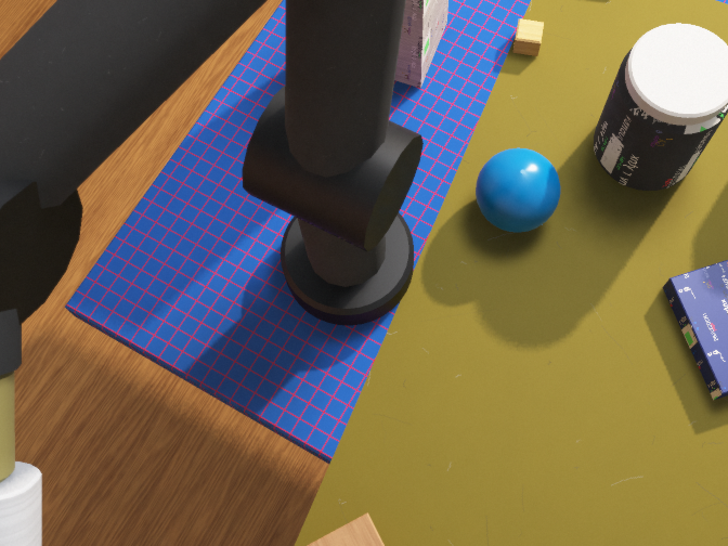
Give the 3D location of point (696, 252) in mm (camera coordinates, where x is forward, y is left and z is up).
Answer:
(755, -268, 16)

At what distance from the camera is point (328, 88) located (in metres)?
0.492

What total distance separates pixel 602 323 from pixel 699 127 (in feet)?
0.547

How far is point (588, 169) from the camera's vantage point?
784 mm

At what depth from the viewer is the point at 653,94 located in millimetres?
668

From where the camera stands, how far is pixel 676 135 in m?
0.681

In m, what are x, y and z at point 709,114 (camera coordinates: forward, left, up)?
(0.663, -0.245, 0.113)

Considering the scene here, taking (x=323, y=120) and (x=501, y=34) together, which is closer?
(x=323, y=120)

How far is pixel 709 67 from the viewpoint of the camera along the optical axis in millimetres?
673

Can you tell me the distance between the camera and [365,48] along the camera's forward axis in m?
0.470

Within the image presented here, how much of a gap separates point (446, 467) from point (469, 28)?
1.276ft

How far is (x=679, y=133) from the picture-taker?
67.8cm

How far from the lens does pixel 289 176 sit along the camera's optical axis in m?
0.564

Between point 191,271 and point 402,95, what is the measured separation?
0.237 metres

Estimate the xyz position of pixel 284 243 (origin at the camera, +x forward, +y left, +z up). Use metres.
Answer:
(0.736, 0.062, 0.023)

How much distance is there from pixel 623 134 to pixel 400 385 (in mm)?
257

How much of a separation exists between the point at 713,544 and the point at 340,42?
0.461m

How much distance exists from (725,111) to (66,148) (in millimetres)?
485

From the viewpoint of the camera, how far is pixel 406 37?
75.3cm
